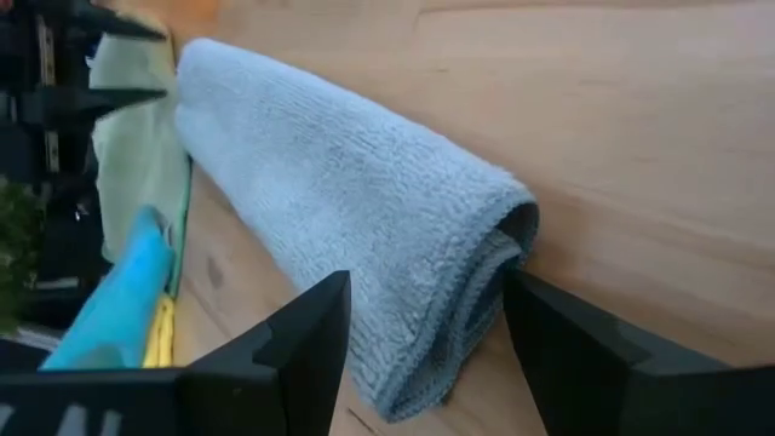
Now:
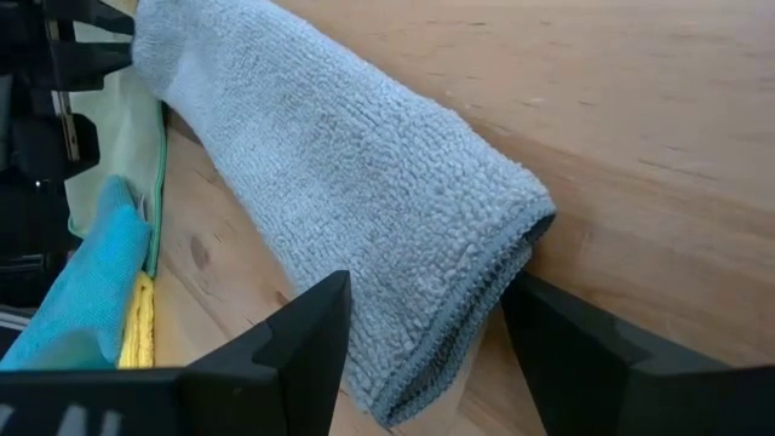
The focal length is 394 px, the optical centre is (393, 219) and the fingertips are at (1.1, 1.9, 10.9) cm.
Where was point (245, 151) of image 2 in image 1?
[261, 191]
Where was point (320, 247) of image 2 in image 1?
[328, 263]
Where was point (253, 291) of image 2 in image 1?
[261, 308]
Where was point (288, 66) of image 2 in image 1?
[299, 111]
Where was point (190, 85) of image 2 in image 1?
[213, 139]
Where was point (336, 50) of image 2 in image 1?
[340, 93]
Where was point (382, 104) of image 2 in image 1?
[379, 131]
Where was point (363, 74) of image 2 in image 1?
[363, 108]
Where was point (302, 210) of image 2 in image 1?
[312, 232]
